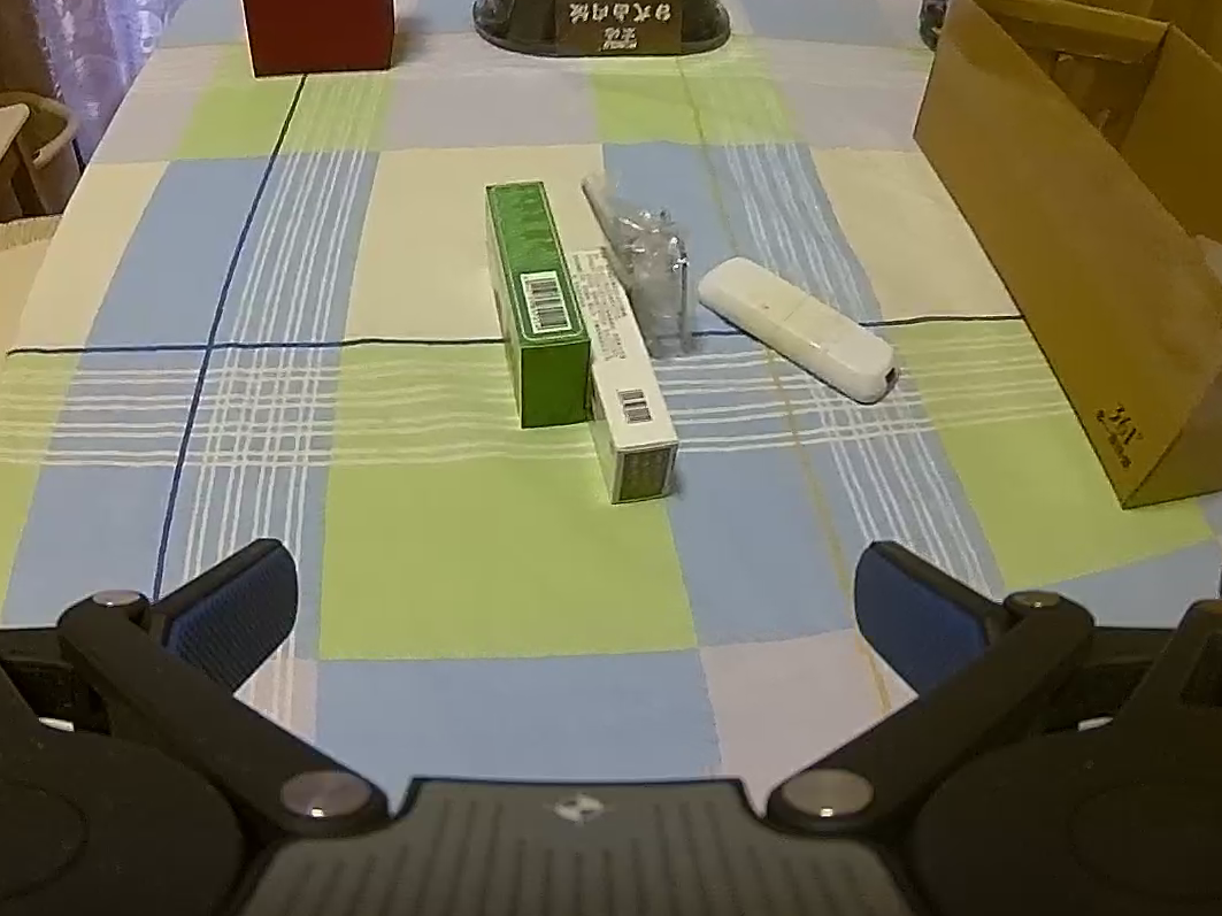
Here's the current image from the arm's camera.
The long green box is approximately 3.4 cm in width.
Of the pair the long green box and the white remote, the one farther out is the white remote.
